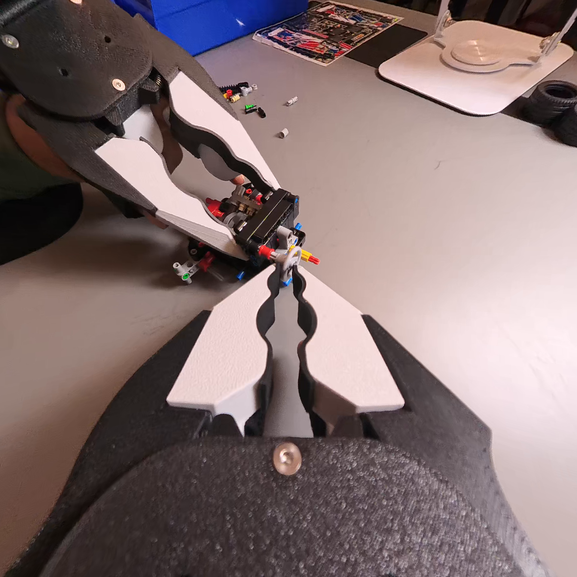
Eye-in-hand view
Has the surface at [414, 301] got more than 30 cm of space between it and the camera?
Nope.
